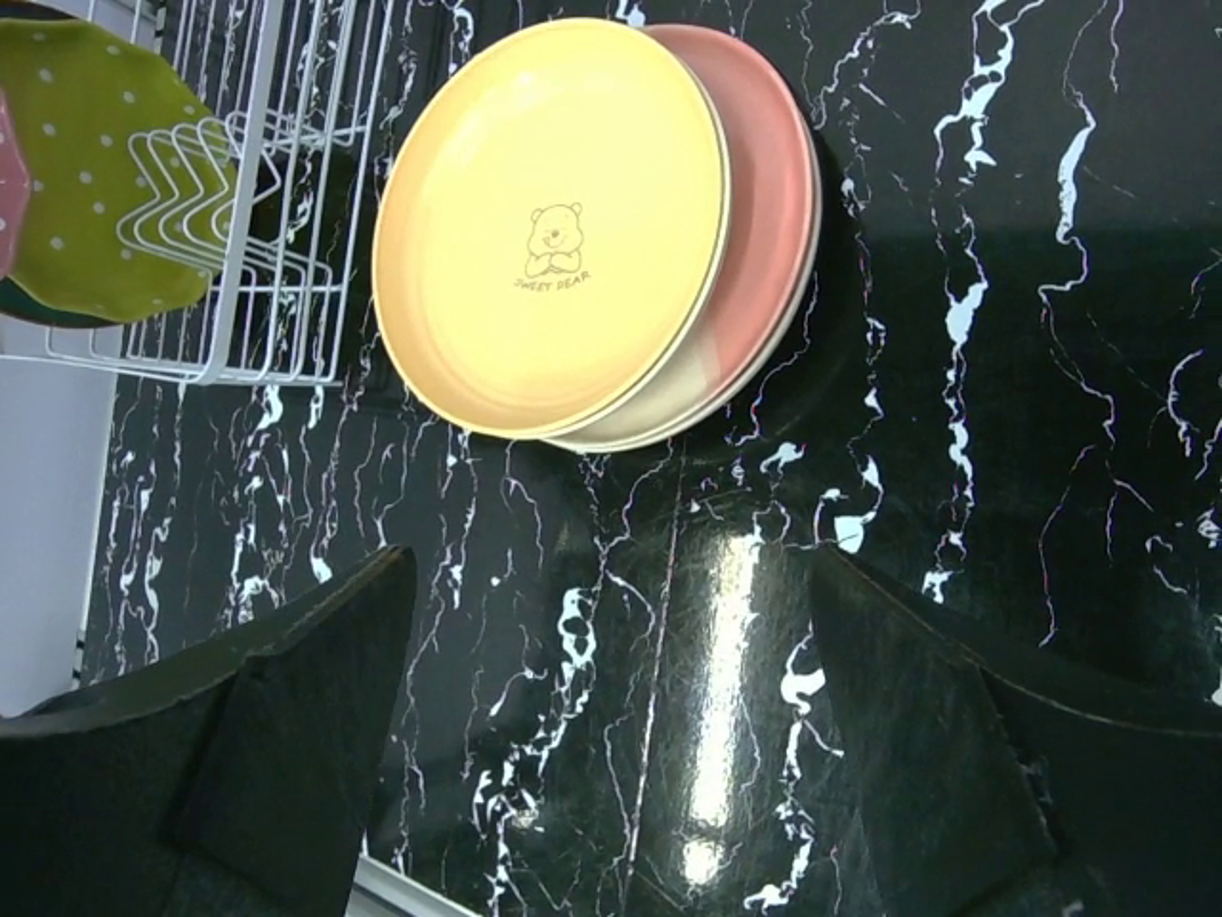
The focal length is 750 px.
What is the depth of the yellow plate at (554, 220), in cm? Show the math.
Physical span ≈ 19.5 cm
Opposite edges: (439, 414), (660, 45)
Apparent span = √((660 − 439)² + (414 − 45)²) = 430 px
Depth = focal length × physical span / apparent span = 750 × 19.5 / 430 = 34.0 cm
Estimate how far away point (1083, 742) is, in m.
0.062
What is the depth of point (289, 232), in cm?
57.3
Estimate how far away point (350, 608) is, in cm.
11.2
